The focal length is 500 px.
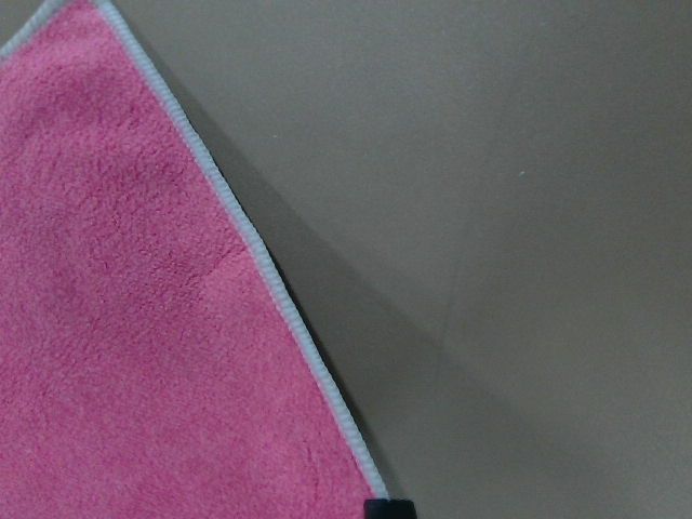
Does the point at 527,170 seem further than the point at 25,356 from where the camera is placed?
No

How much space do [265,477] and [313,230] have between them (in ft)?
0.319

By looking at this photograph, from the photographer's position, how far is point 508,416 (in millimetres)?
186

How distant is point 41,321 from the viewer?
215mm

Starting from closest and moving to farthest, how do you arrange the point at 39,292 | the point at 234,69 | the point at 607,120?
1. the point at 607,120
2. the point at 234,69
3. the point at 39,292

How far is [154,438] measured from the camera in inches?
8.03

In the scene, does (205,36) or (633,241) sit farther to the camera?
(205,36)

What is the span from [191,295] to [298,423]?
0.214ft

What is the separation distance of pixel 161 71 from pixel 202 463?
157 millimetres

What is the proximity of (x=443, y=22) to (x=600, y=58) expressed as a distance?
55mm

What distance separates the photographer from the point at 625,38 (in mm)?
168

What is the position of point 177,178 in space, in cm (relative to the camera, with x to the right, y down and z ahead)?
(-6.7, -3.1, 19.9)

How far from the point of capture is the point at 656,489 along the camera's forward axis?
7.04 inches

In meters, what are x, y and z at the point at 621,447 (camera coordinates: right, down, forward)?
(0.099, 0.069, 0.180)

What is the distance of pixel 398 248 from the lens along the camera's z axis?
0.188 m

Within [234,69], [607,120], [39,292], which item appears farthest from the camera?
[39,292]

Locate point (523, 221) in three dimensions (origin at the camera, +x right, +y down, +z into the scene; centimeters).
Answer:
(6.4, -1.3, 17.9)

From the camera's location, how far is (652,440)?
178 mm

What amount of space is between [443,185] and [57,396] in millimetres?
184

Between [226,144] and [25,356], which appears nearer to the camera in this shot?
[226,144]

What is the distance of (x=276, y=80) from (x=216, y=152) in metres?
0.037

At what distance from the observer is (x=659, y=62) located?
167 millimetres

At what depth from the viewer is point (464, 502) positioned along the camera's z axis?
0.631ft
